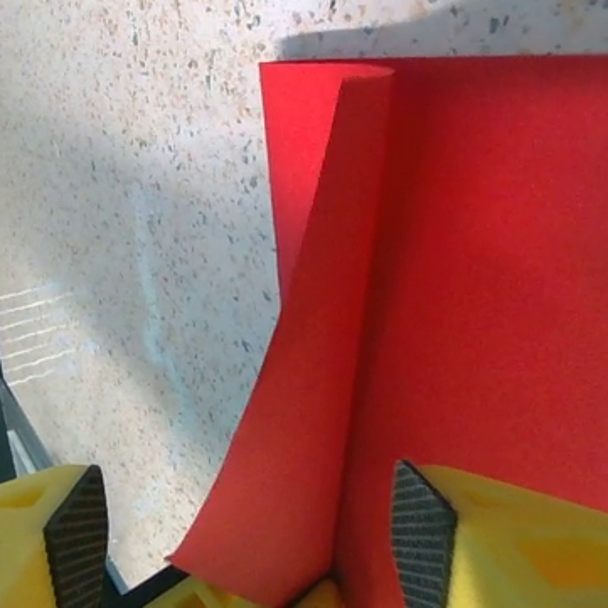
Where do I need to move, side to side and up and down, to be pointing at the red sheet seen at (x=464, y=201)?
Right by 4.2cm, then up by 2.4cm.
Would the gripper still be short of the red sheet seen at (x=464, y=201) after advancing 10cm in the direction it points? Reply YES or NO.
NO.
